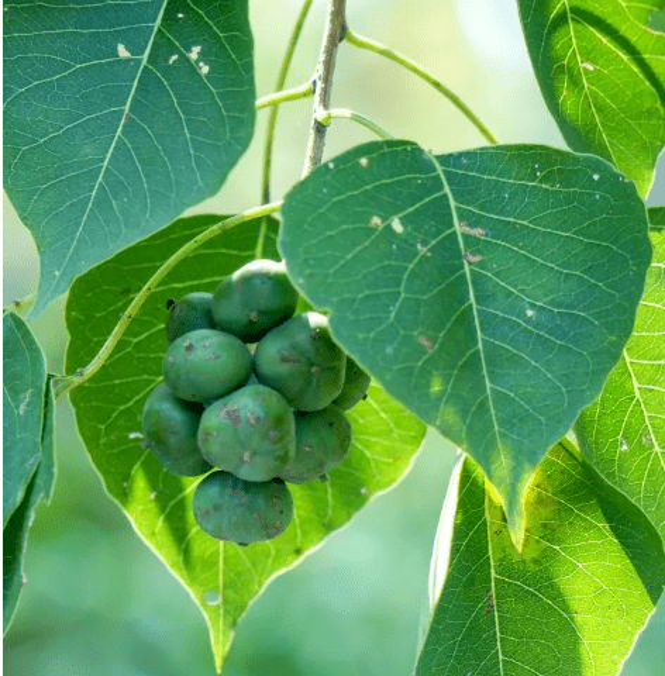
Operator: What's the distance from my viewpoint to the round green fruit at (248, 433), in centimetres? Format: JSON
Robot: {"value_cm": 20.2}
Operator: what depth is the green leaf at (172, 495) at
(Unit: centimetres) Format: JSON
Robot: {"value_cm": 25.6}
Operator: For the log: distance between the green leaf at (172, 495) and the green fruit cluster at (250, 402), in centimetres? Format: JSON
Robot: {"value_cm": 5.7}
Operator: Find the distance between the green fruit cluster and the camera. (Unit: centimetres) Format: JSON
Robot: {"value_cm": 20.3}
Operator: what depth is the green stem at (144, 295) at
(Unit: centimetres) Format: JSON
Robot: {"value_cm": 22.3}
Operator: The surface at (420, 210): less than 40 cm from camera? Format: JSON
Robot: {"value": true}
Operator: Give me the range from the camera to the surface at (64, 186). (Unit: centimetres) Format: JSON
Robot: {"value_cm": 20.9}
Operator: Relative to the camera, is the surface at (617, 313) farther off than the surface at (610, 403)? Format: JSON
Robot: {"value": false}
